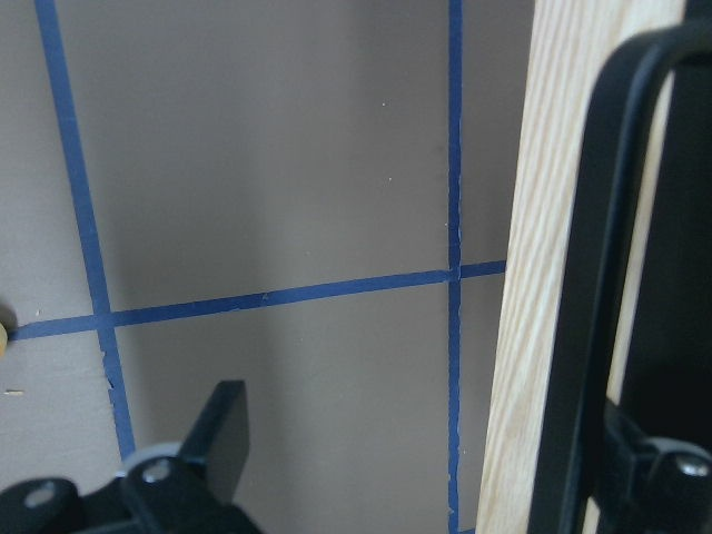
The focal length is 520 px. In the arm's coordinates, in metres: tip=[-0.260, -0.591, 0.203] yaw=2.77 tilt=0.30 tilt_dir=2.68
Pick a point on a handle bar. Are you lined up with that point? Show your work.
Handle bar: pixel (607, 288)
Where the gripper would land: (299, 258)
Offset right in the image ≈ 0.027 m
Offset up in the image ≈ 0.044 m (measured parallel to the ground, though from here the point appears below the landing spot)
Image right, in the arm's axes = (cos(yaw), sin(yaw)) = (cos(2.77), sin(2.77)) = (-0.932, 0.363)
Image up, in the arm's axes = (-sin(yaw), cos(yaw)) = (-0.363, -0.932)
Move = offset right × image right + offset up × image up = 0.027 × (-0.932, 0.363) + 0.044 × (-0.363, -0.932) = (-0.041, -0.031) m
Goal = tip + move = (-0.260, -0.591) + (-0.041, -0.031) = (-0.301, -0.622) m
Distance to move = √((-0.041)² + (-0.031)²) = 0.051 m
Lined up (within 0.02 m)? 0.051 ≥ 0.02, so no
